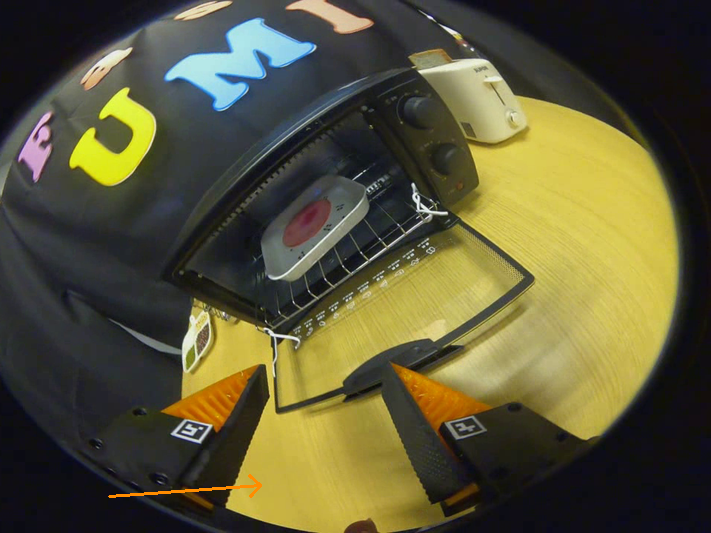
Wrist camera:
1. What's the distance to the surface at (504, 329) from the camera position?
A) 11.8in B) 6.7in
B) 6.7in
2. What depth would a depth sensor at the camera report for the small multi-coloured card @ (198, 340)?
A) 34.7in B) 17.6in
B) 17.6in
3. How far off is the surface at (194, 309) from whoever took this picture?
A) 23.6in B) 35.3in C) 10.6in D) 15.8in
A) 23.6in
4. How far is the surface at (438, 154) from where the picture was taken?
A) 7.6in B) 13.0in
A) 7.6in
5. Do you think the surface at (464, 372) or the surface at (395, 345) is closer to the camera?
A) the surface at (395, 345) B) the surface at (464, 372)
B) the surface at (464, 372)
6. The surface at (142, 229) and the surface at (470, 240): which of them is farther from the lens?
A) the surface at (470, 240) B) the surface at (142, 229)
B) the surface at (142, 229)
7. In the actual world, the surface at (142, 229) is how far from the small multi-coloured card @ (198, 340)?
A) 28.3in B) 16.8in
B) 16.8in
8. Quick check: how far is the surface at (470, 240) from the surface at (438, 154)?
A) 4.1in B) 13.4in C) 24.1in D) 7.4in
A) 4.1in
